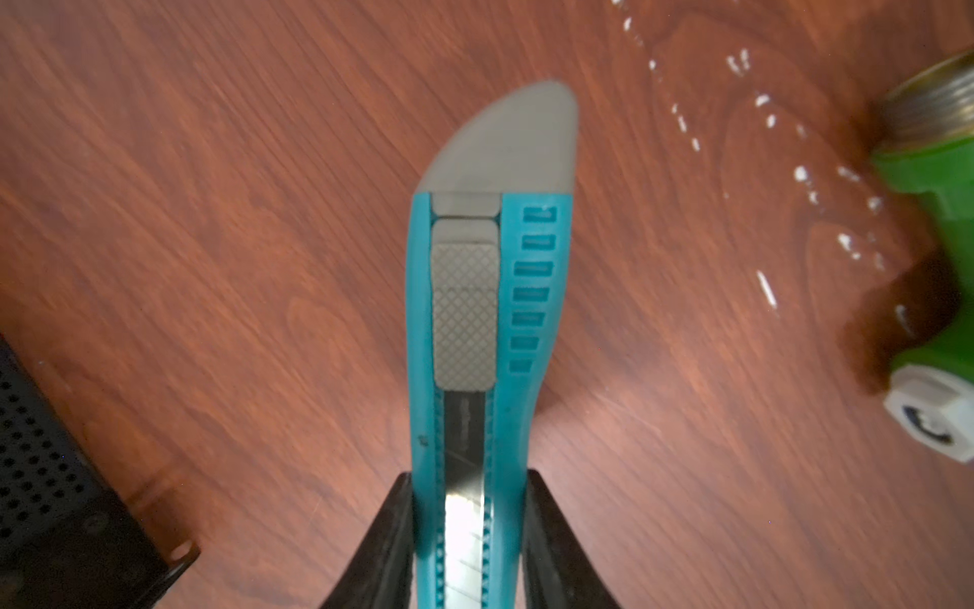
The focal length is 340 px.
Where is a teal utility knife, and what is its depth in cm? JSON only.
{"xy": [492, 199], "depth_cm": 6.9}
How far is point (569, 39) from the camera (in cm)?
9.3
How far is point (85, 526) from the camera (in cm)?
12.8
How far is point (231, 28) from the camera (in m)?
0.10
